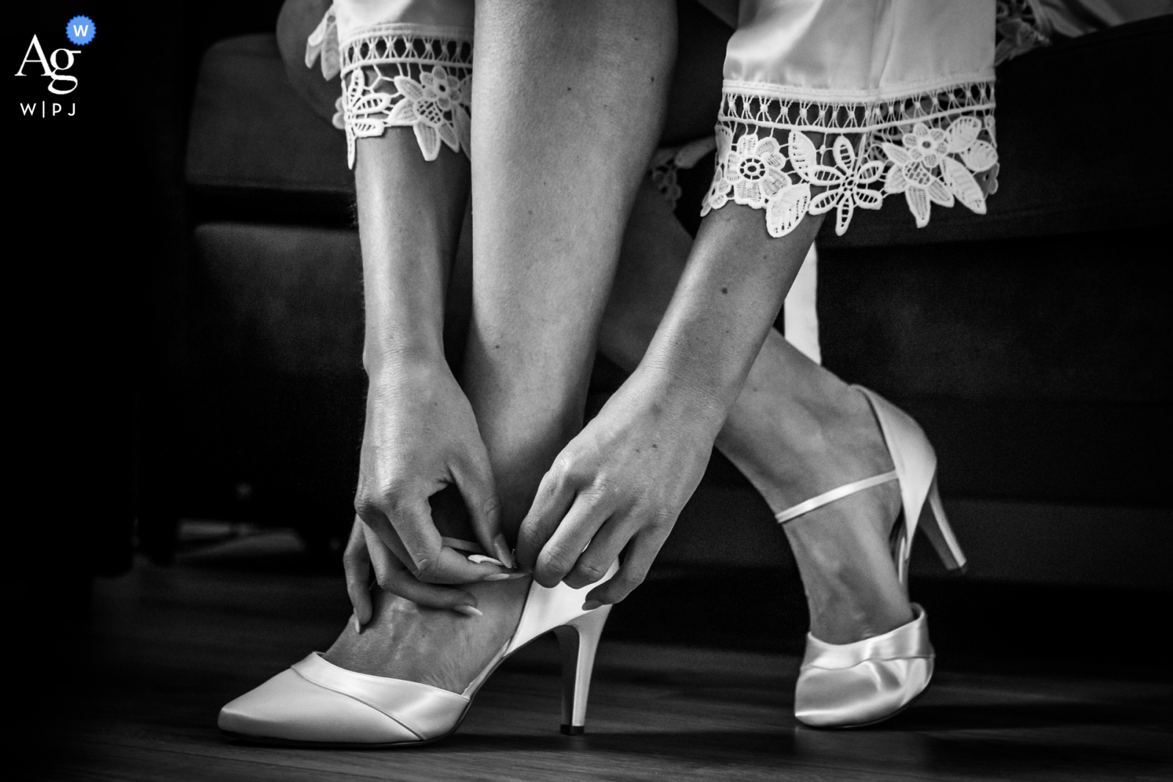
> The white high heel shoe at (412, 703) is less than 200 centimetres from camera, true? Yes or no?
Yes.
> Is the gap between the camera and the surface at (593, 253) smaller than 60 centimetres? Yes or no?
No.
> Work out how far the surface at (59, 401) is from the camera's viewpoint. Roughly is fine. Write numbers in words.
One hundred fifty-three centimetres.
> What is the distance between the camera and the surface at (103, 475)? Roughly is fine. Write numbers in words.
One hundred fifty-six centimetres.
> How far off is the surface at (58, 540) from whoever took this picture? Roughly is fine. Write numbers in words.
One hundred fifty-one centimetres.
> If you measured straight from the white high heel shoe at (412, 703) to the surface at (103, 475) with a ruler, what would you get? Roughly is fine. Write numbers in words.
Sixty centimetres.
